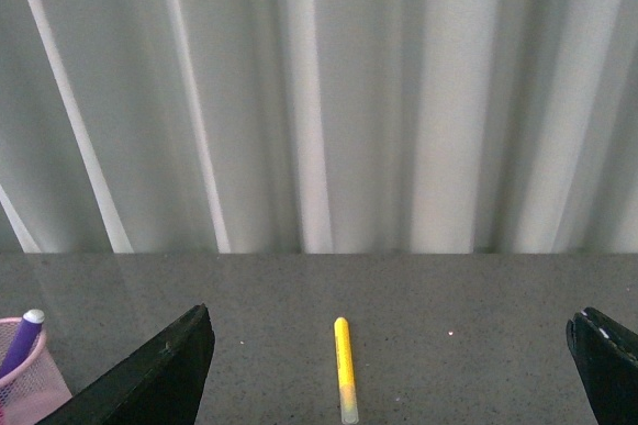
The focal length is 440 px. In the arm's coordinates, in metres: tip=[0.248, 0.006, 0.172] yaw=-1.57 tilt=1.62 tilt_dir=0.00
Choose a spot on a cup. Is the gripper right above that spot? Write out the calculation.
Cup: pixel (35, 386)
Spot straight below the gripper: below the picture
Gap right in the picture ~ -0.276 m
Gap up in the picture ~ 0.180 m
Picture right, in the arm's axes = (cos(yaw), sin(yaw)) = (cos(-1.57), sin(-1.57)) = (0.001, -1.000)
Picture up, in the arm's axes = (-sin(yaw), cos(yaw)) = (1.000, 0.001)
Move = gap right * picture right + gap up * picture up = -0.276 * (0.001, -1.000) + 0.180 * (1.000, 0.001) = (0.180, 0.276) m
New position = tip + move = (0.248, 0.006) + (0.180, 0.276) = (0.428, 0.282) m
Distance to move = sqrt(0.180**2 + 0.276**2) = 0.330 m
Lined up (within 0.02 m)? 0.330 >= 0.02, so no
